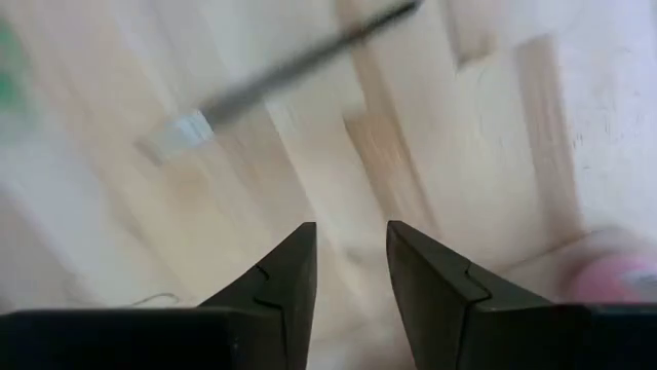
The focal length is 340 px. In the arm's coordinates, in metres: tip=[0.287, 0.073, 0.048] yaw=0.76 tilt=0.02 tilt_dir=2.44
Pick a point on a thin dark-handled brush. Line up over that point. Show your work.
Thin dark-handled brush: at (298, 63)
Spot straight below the gripper: (348, 178)
Offset right in the image: about -0.023 m
Offset up in the image: about 0.054 m
Image right, in the arm's axes = (cos(yaw), sin(yaw)) = (cos(0.76), sin(0.76)) = (0.725, 0.689)
Image up, in the arm's axes = (-sin(yaw), cos(yaw)) = (-0.689, 0.725)
Move = offset right * image right + offset up * image up = -0.023 * (0.725, 0.689) + 0.054 * (-0.689, 0.725) = (-0.054, 0.023) m
New position = tip + move = (0.287, 0.073) + (-0.054, 0.023) = (0.233, 0.096) m
Distance to move = sqrt((-0.054)^2 + 0.023^2) = 0.059 m
Lined up to begin with (within 0.02 m)? 0.059 >= 0.02, so no
